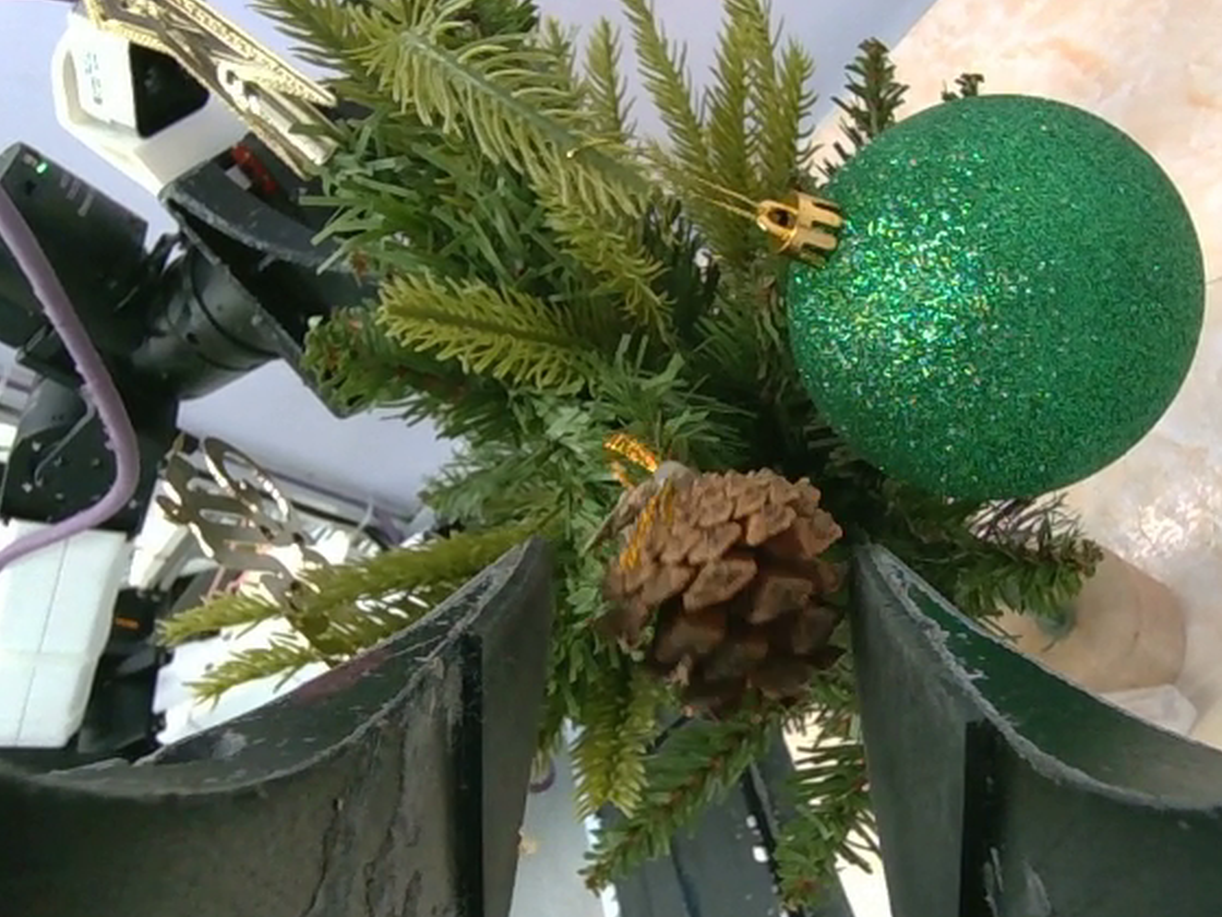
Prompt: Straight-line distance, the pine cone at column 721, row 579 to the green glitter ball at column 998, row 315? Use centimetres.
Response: It's about 6.2 centimeters.

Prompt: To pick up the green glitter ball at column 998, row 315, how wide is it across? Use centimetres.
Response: About 6.4 centimeters.

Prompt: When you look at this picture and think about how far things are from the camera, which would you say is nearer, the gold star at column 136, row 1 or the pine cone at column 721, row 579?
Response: Should be the pine cone.

